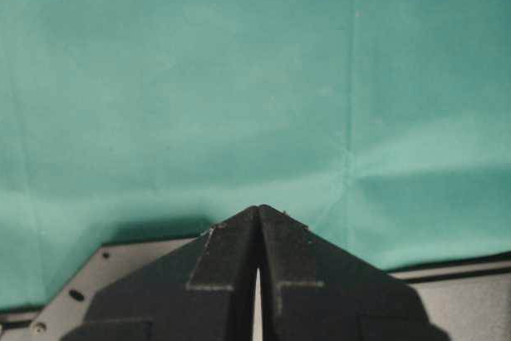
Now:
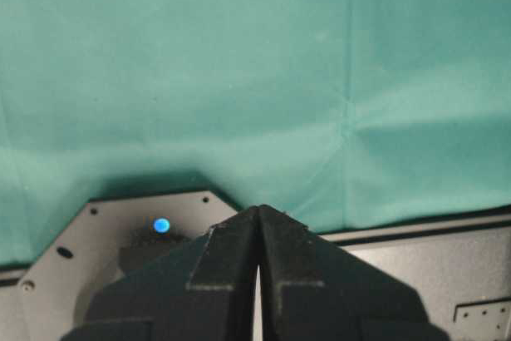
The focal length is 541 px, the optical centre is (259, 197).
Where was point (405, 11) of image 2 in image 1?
[402, 68]
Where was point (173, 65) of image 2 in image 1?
[183, 118]
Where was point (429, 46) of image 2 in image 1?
[425, 101]
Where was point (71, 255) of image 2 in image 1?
[82, 298]
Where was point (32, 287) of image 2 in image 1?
[44, 329]
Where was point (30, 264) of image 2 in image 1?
[43, 306]
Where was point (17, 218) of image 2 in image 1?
[31, 261]
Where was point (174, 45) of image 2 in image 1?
[185, 99]
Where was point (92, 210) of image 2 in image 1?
[104, 254]
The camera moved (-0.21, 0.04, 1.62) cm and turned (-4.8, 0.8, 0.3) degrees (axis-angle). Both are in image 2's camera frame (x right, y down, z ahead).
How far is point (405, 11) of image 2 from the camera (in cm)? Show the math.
Match in image 1: (402, 68)
Lens distortion: small
Without the rotation = (402, 68) rotated by (4.8, -0.8, -0.3) degrees = (396, 19)
Disparity in x = 396 - 405 = -9 px, too small to triangulate
Depth ≈ 36.2 cm
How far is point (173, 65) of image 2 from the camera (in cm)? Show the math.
Match in image 1: (183, 118)
Lens distortion: small
Without the rotation = (183, 118) rotated by (4.8, -0.8, -0.3) degrees = (173, 71)
Disparity in y = 71 - 65 = 6 px, too small to triangulate
Depth ≈ 34.6 cm
